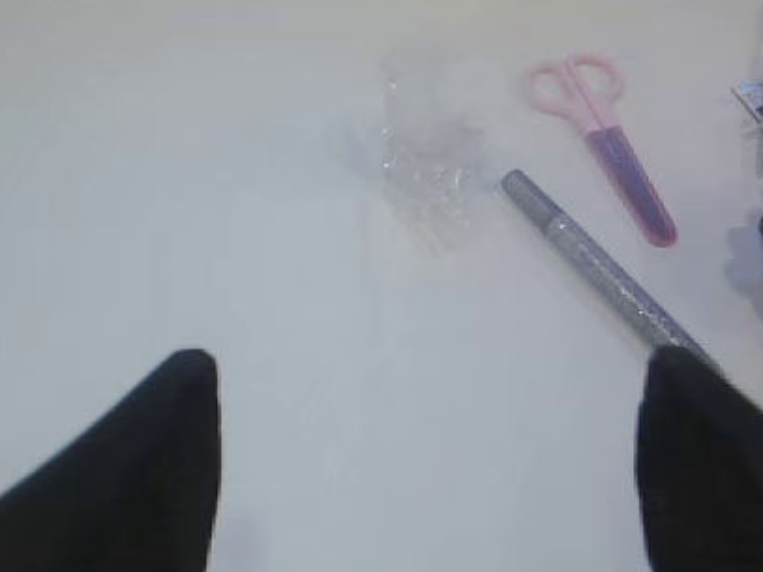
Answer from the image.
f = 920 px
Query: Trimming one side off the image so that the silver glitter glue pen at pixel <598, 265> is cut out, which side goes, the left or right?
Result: right
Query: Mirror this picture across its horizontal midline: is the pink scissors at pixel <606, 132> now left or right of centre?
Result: right
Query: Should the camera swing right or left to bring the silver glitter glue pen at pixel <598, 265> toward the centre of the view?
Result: right
